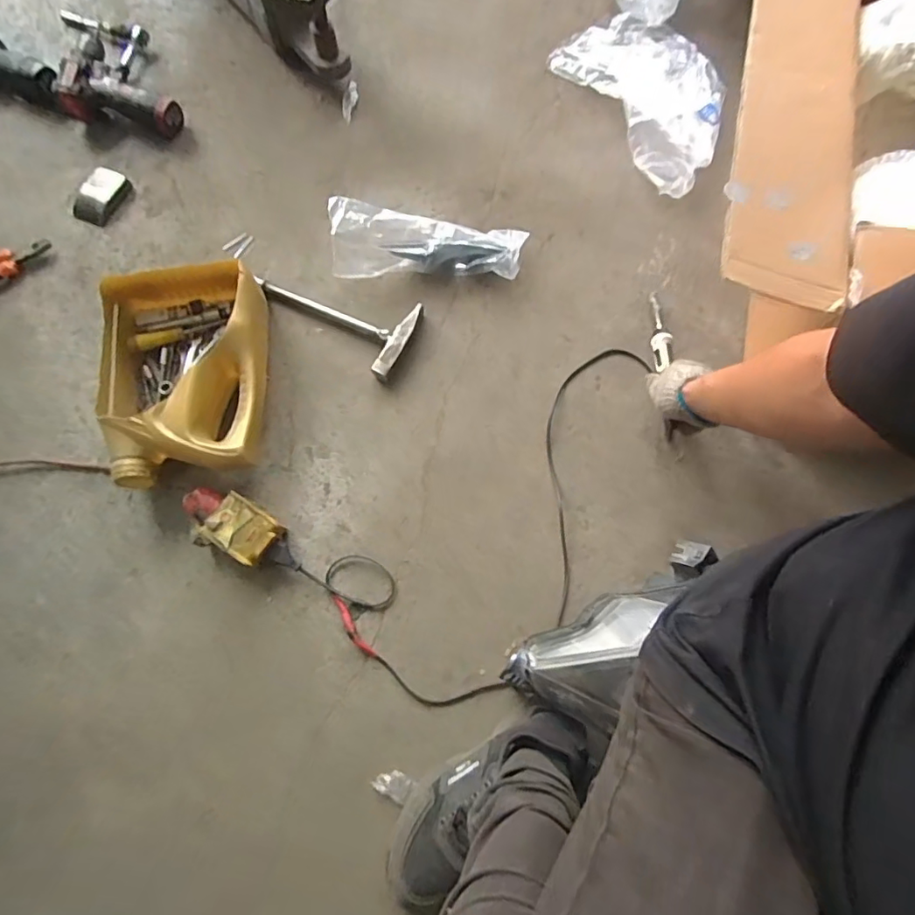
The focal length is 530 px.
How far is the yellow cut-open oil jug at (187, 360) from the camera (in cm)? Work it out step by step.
Edges: (150, 269), (150, 488)
Real size ~ 29.8 cm
Size in the image = 488 - 269 = 219 px
Distance from the camera = focal length * real size / size in the image = 530 * 29.8 / 219 = 72.1 cm
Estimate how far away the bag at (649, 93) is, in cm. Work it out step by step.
Edges: (589, 26), (711, 163)
Real size ~ 30.9 cm
Size in the image = sqrt((711 - 589)**2 + (163 - 26)**2) = 183 px
Distance from the camera = focal length * real size / size in the image = 530 * 30.9 / 183 = 89.5 cm
